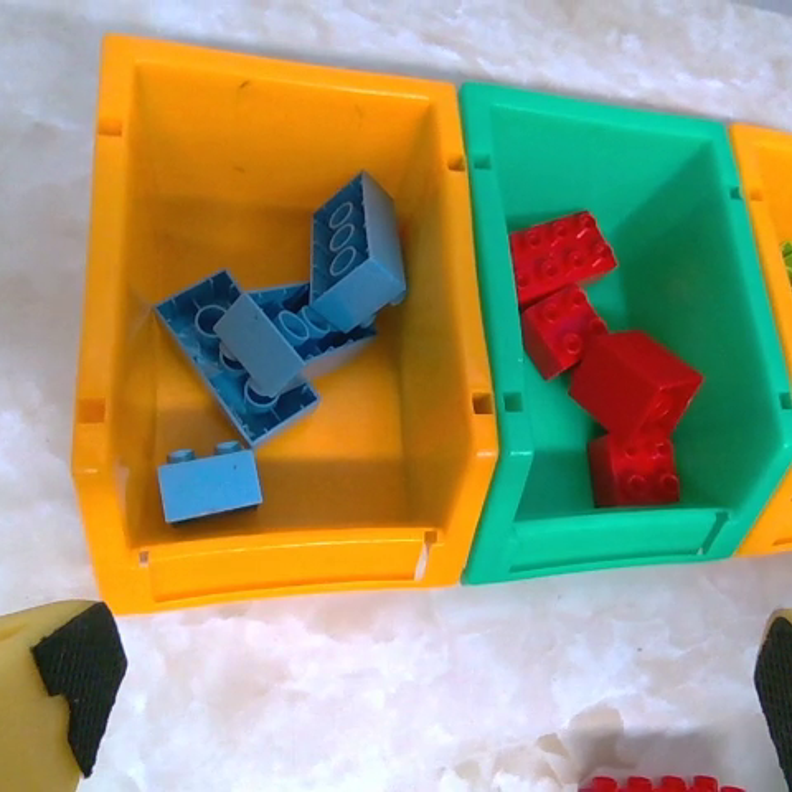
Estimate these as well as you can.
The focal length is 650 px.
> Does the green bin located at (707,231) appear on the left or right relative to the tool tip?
right
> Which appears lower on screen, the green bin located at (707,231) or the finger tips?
the finger tips
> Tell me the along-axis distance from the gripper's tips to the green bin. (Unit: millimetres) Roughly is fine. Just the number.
208
